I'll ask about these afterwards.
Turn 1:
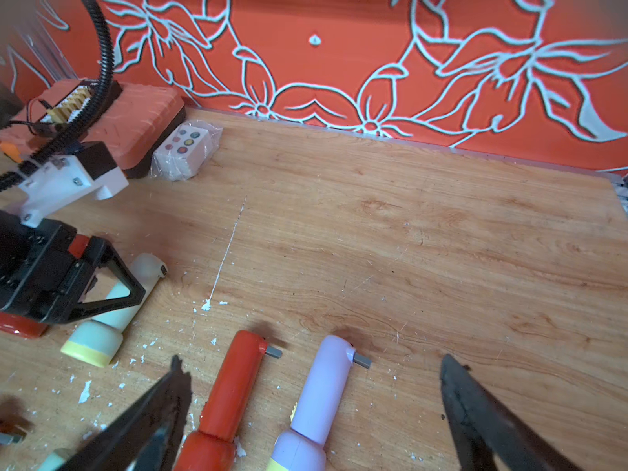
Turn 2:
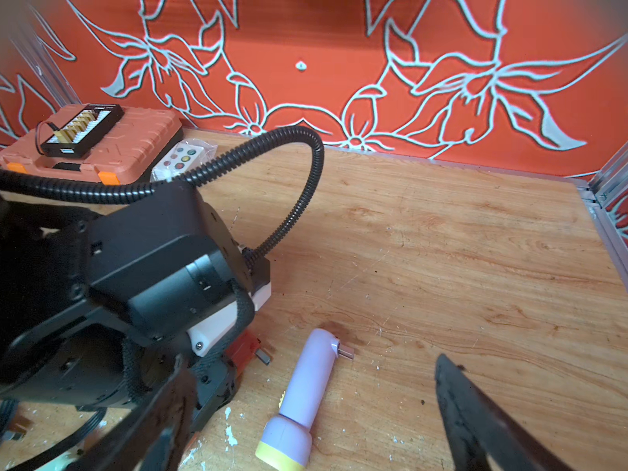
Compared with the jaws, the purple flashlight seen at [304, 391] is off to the left.
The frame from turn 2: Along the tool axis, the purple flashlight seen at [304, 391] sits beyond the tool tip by 103 millimetres.
